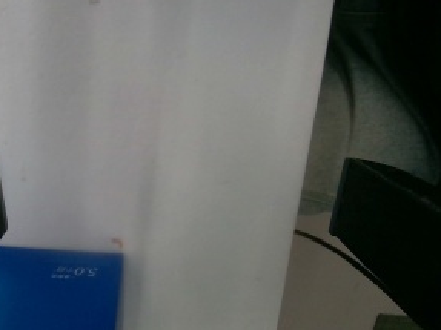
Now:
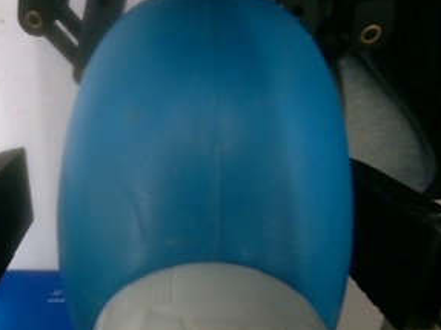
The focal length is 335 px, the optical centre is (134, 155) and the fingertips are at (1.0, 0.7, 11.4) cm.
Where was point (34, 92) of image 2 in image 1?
[56, 57]
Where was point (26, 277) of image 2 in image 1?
[21, 252]
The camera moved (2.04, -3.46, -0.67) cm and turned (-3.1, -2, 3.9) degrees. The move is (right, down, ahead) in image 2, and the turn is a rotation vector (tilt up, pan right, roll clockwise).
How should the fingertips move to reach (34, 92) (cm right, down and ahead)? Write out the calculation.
In image 1: (56, 57)
Lens distortion: small
Without the rotation = (56, 57) rotated by (3.1, 2, -3.9) degrees = (60, 43)
Parallax in y = 43 − 92 = -49 px
Pixels from centre = 43 − 155 = -112 px
Depth = (focal length × move down − pixels from centre × move ahead) / parallax = (335 × (-3.46) − (-112) × (-0.67)) / (-49) = (-1159.1 − 75.04) / (-49) = -1234.14 / (-49) = 25.2 cm
Right of the camera = (x − centre x) × depth / focal length = (34 − 134) × 25.2 / 335 = -7.5 cm
Down from the camera = (y − centre y) × depth / focal length = (92 − 155) × 25.2 / 335 = -4.7 cm
From the fingertips = (right, down, depth) − fingertips = (-7.5, -4.7, 25.2) − (1.0, 0.7, 11.4) = (-8.5, -5.4, 13.8) cm
If I closed now, would that point be between the fingertips? no
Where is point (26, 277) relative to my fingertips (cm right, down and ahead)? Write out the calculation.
In image 1: (21, 252)
Lens distortion: small
Without the rotation = (21, 252) rotated by (3.1, 2, -3.9) degrees = (41, 239)
Parallax in y = 239 − 277 = -38 px
Pixels from centre = 239 − 155 = 84 px
Depth = (focal length × move down − pixels from centre × move ahead) / parallax = (335 × (-3.46) − 84 × (-0.67)) / (-38) = (-1159.1 − (-56.28)) / (-38) = -1102.82 / (-38) = 29.0 cm
Right of the camera = (x − centre x) × depth / focal length = (26 − 134) × 29.0 / 335 = -9.3 cm
Down from the camera = (y − centre y) × depth / focal length = (277 − 155) × 29.0 / 335 = 10.6 cm
From the fingertips = (right, down, depth) − fingertips = (-9.3, 10.6, 29.0) − (1.0, 0.7, 11.4) = (-10.3, 9.9, 17.6) cm
If I closed now, would that point be between the fingertips? no
